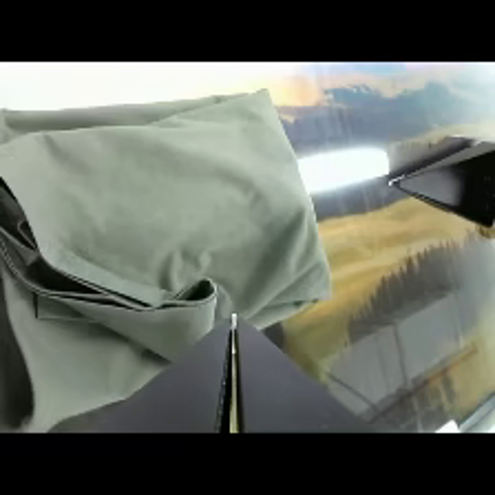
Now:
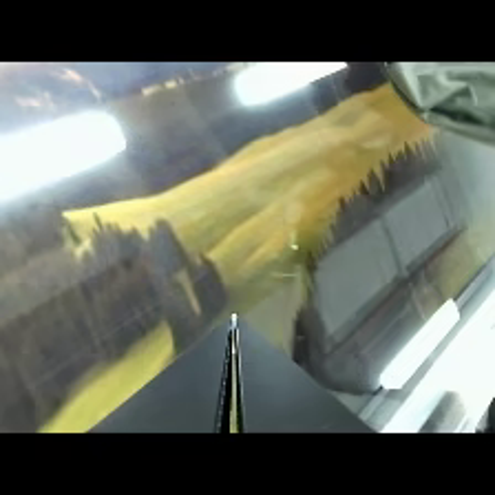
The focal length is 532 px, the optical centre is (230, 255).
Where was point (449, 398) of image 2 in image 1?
out of view
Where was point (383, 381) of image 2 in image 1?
hidden
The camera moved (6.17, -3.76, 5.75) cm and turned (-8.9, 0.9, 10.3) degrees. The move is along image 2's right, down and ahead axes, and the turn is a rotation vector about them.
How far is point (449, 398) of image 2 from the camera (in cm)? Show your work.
In image 1: out of view, so can't triangulate
Depth by eye ≈ 69.3 cm
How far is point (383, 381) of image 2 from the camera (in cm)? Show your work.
In image 1: hidden, so can't triangulate
Depth by eye ≈ 61.6 cm
